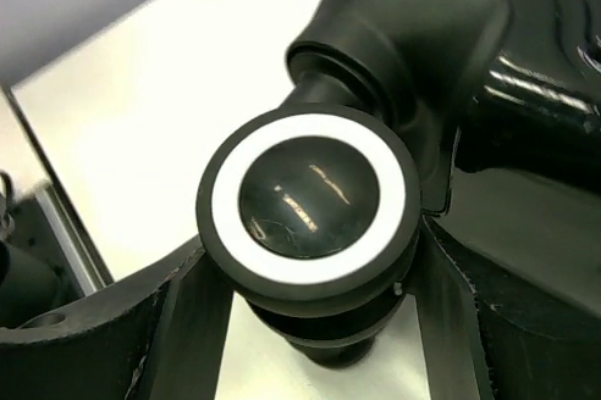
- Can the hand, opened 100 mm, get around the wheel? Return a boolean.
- True
